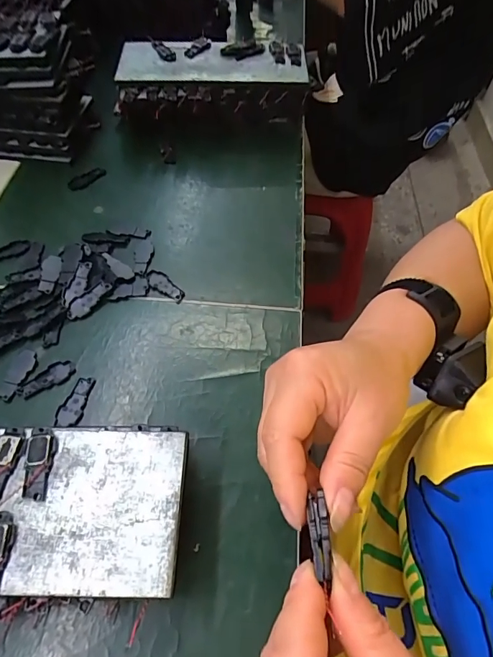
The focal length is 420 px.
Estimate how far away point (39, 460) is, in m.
0.223
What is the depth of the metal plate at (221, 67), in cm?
43.9
